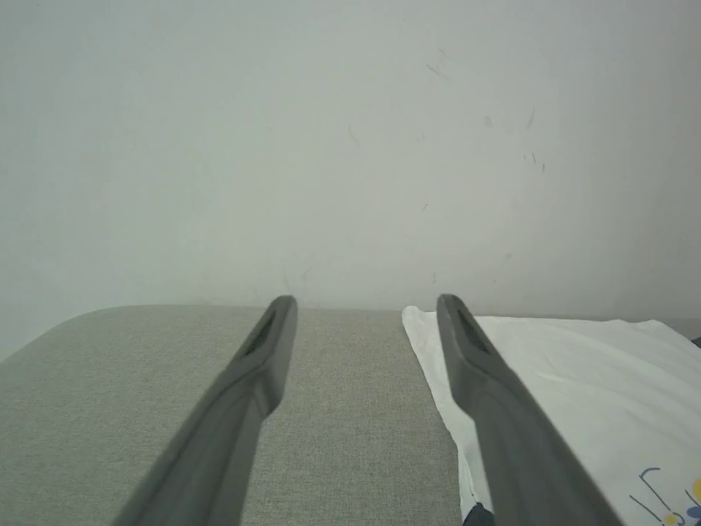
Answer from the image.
Input: Does the surface at (x=6, y=454) lie beyond 7 inches of the camera?
A) No
B) Yes
Output: B
Input: What's the z-distance of the surface at (x=636, y=503) from the camera?
A) 8.9 inches
B) 33.3 inches
C) 4.6 inches
D) 17.2 inches
Output: A
Input: From where this photo was taken, how far away is the surface at (x=415, y=189)?
A) 47.0 inches
B) 22.7 inches
Output: B
